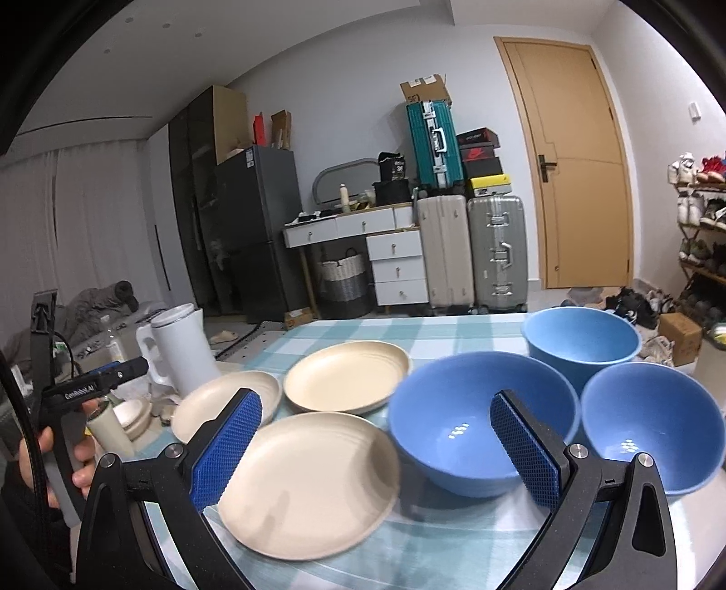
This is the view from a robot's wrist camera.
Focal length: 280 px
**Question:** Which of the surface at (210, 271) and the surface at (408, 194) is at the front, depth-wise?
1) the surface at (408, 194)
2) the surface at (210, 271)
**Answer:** 1) the surface at (408, 194)

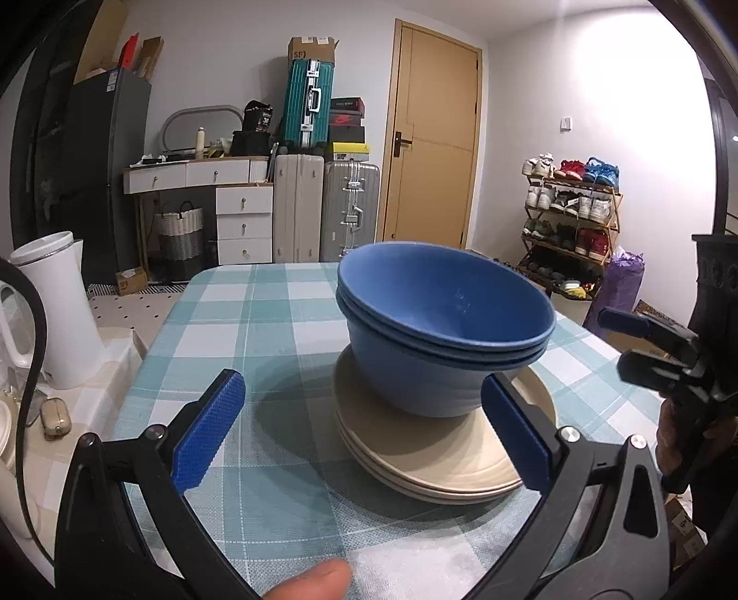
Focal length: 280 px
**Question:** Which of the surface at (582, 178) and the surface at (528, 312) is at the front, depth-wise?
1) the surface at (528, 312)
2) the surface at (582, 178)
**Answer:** 1) the surface at (528, 312)

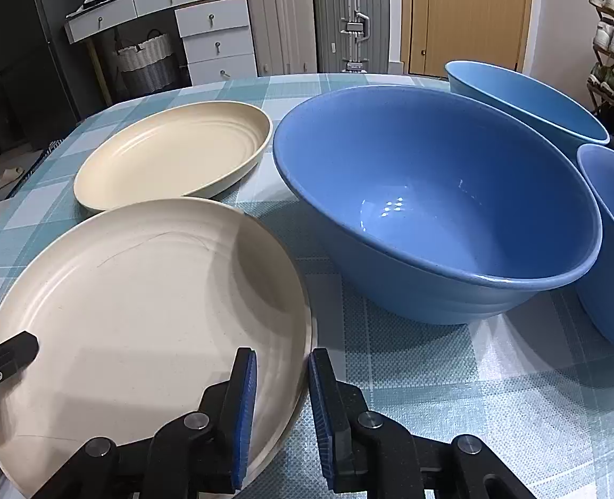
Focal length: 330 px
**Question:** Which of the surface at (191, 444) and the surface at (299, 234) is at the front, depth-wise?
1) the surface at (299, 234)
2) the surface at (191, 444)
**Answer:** 2) the surface at (191, 444)

